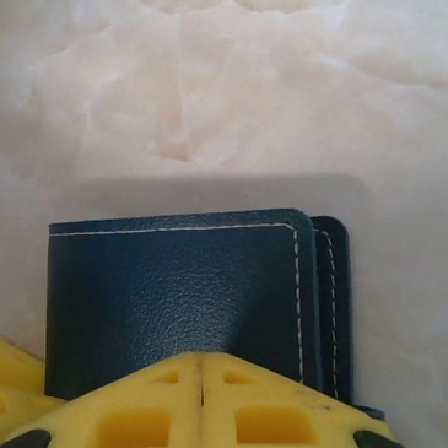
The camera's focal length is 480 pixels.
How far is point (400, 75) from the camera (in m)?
0.108
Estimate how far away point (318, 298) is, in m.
0.097
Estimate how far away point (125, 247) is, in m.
0.114
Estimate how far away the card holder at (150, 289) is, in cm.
11.9
